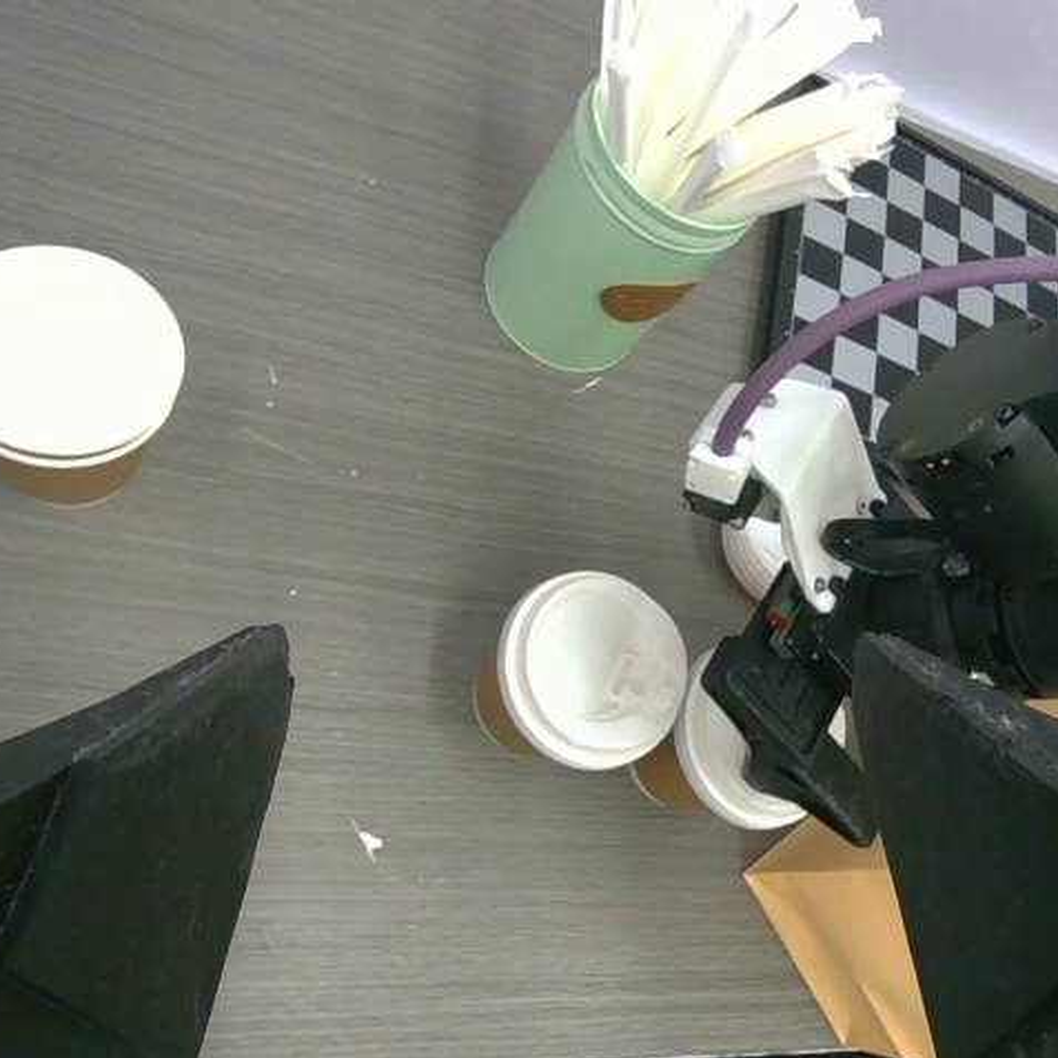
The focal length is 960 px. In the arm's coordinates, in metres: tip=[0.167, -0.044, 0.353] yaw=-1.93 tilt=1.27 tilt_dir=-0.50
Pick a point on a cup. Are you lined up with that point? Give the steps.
Cup: pixel (602, 256)
Going straight down, the gripper lands at: (267, 819)
Gap right in the picture ≈ 0.119 m
Gap up in the picture ≈ 0.271 m
Picture right, in the arm's axes = (cos(yaw), sin(yaw)) = (cos(-1.93), sin(-1.93)) = (-0.352, -0.936)
Picture up, in the arm's axes = (-sin(yaw), cos(yaw)) = (0.936, -0.352)
Move = gap right * picture right + gap up * picture up = 0.119 * (-0.352, -0.936) + 0.271 * (0.936, -0.352) = (0.212, -0.207) m
New position = tip + move = (0.167, -0.044) + (0.212, -0.207) = (0.379, -0.251) m
Length of the move = sqrt(0.212^2 + (-0.207)^2) = 0.296 m
Lined up (within 0.02 m)? 0.296 >= 0.02, so no
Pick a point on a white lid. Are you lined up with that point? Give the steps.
White lid: pixel (54, 331)
Going straight down, the gripper lands at: (267, 819)
Gap right in the picture ≈ -0.113 m
Gap up in the picture ≈ 0.169 m
Picture right, in the arm's axes = (cos(yaw), sin(yaw)) = (cos(-1.93), sin(-1.93)) = (-0.352, -0.936)
Picture up, in the arm's axes = (-sin(yaw), cos(yaw)) = (0.936, -0.352)
Move = gap right * picture right + gap up * picture up = -0.113 * (-0.352, -0.936) + 0.169 * (0.936, -0.352) = (0.198, 0.046) m
New position = tip + move = (0.167, -0.044) + (0.198, 0.046) = (0.365, 0.002) m
Length of the move = sqrt(0.198^2 + 0.046^2) = 0.203 m
Lined up (within 0.02 m)? 0.203 >= 0.02, so no
